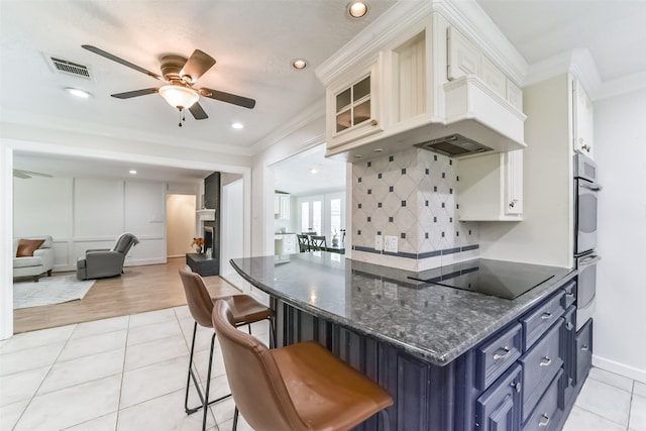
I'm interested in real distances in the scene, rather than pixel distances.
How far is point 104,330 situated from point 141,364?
110cm

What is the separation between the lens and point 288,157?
10.7 ft

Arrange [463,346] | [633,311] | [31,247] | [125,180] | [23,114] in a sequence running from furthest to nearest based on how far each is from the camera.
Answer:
1. [125,180]
2. [31,247]
3. [23,114]
4. [633,311]
5. [463,346]

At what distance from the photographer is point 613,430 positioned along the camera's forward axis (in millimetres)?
1548

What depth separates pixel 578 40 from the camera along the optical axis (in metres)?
1.59

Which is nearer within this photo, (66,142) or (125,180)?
(66,142)

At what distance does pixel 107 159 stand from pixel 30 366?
2316 mm

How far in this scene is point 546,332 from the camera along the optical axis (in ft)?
4.16

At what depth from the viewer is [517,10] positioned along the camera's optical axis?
1371 mm

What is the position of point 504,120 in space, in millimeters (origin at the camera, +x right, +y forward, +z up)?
(932, 1340, 488)

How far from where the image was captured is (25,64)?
196cm

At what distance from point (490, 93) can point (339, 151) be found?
85 centimetres

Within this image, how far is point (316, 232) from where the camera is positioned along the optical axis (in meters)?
9.22

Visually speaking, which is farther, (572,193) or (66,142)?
(66,142)

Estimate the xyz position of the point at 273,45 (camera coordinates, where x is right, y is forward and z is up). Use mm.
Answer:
(-332, 1732, 1128)

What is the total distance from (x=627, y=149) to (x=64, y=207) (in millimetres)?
9587

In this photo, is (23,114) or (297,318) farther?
(23,114)

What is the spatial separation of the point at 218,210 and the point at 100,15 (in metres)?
4.52

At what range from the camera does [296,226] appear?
10492 millimetres

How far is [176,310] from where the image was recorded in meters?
3.48

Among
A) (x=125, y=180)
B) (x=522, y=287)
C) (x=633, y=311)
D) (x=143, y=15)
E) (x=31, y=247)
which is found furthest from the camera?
(x=125, y=180)

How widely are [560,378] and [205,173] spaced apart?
265 inches

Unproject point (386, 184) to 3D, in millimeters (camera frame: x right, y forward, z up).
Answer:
(443, 1828, 220)
